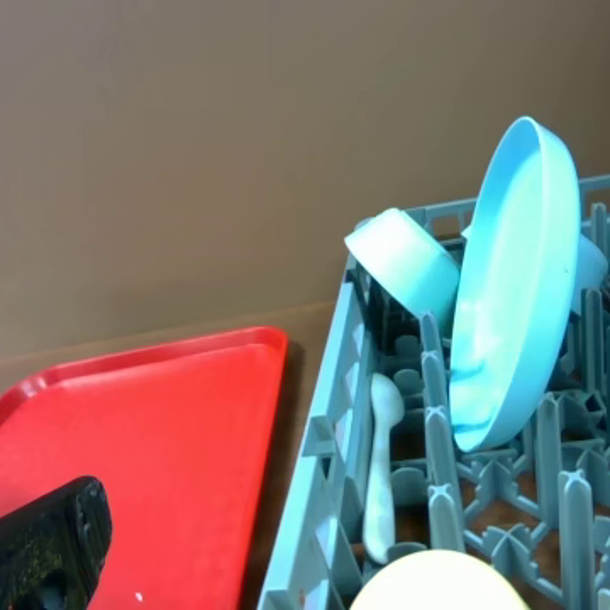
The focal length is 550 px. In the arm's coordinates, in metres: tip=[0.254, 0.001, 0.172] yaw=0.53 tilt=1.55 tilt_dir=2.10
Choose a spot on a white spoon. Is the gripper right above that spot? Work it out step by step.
White spoon: pixel (380, 466)
Where the gripper would land: below the image
Gap right in the image: about -0.024 m
Gap up in the image: about 0.177 m
Image right, in the arm's axes = (cos(yaw), sin(yaw)) = (cos(0.53), sin(0.53)) = (0.863, 0.506)
Image up, in the arm's axes = (-sin(yaw), cos(yaw)) = (-0.506, 0.863)
Move = gap right * image right + gap up * image up = -0.024 * (0.863, 0.506) + 0.177 * (-0.506, 0.863) = (-0.110, 0.141) m
Target = tip + move = (0.254, 0.001) + (-0.110, 0.141) = (0.144, 0.142) m
Distance to move = sqrt((-0.110)^2 + 0.141^2) = 0.179 m
Lined up (within 0.02 m)? 0.179 >= 0.02, so no
